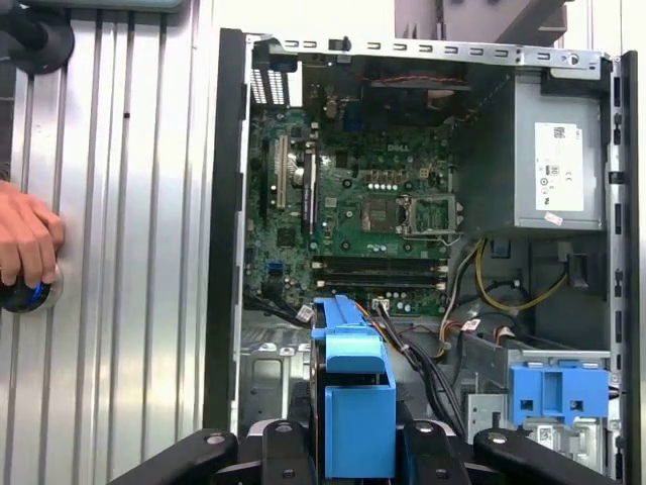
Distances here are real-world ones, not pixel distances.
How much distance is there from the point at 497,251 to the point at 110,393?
1.652 ft

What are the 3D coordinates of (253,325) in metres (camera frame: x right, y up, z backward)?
(-0.079, -0.090, -0.467)

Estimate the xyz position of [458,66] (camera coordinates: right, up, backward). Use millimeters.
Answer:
(119, 158, -344)

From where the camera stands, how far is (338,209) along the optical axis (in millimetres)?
483

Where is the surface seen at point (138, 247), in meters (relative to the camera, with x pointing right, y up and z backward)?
(-0.224, 0.002, -0.488)

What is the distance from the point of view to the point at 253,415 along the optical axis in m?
0.48

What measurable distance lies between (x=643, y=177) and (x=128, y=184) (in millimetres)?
535

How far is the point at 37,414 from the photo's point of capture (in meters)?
0.47

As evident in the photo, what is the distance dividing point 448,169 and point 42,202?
50.0 centimetres

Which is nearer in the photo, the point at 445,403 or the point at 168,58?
the point at 445,403

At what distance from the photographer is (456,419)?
14.69 inches

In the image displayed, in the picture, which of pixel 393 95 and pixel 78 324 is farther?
pixel 78 324

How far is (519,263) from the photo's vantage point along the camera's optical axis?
49.9 cm

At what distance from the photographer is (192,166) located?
49.7 centimetres

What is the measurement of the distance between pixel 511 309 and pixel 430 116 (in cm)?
22.8

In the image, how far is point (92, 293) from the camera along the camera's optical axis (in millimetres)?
482

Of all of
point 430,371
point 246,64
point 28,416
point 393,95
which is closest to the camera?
point 246,64

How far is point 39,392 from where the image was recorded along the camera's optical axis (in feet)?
1.54

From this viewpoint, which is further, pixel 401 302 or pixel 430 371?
pixel 401 302

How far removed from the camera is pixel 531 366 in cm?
33.4

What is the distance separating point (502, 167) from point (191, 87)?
0.38m

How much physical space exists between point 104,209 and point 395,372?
410mm

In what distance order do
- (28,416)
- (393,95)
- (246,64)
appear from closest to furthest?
(246,64) → (393,95) → (28,416)
